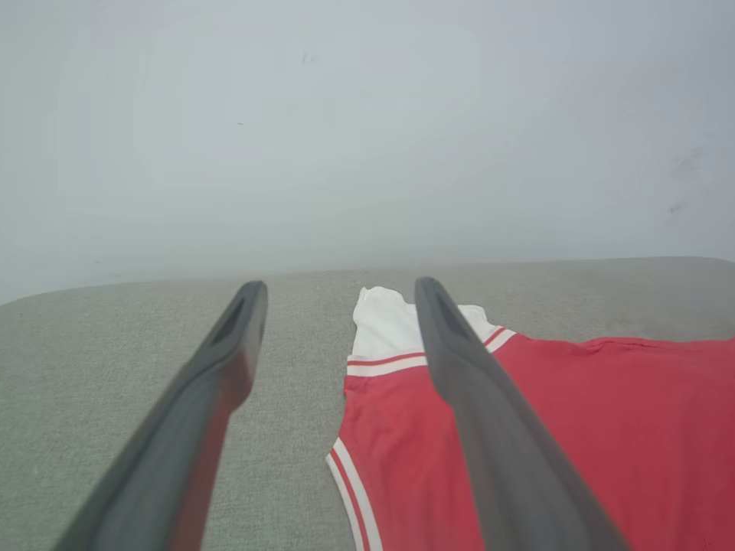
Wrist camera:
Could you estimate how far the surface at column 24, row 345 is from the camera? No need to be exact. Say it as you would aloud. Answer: fourteen inches
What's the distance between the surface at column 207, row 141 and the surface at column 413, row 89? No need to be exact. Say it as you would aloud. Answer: thirteen inches
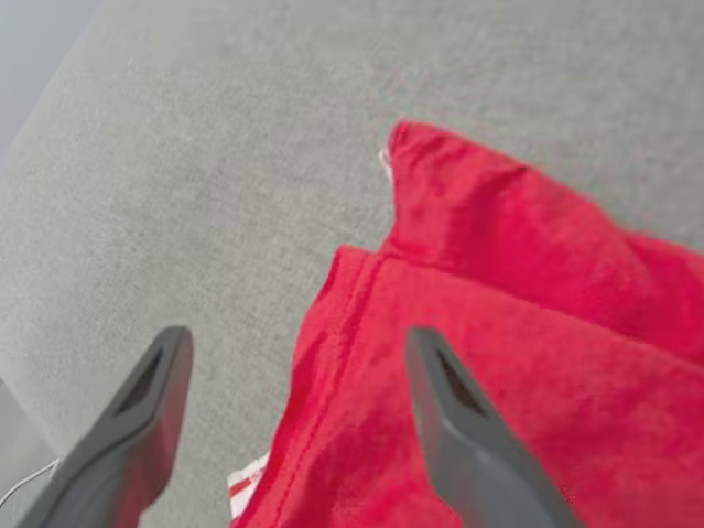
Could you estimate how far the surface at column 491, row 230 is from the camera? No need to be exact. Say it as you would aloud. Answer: six inches
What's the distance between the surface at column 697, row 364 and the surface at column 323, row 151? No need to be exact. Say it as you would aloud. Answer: six inches
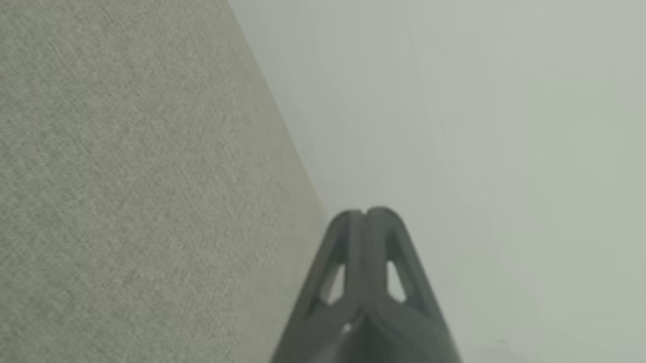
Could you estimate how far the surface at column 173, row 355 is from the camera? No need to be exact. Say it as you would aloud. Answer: nine inches
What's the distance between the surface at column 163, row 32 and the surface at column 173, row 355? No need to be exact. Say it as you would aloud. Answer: six inches
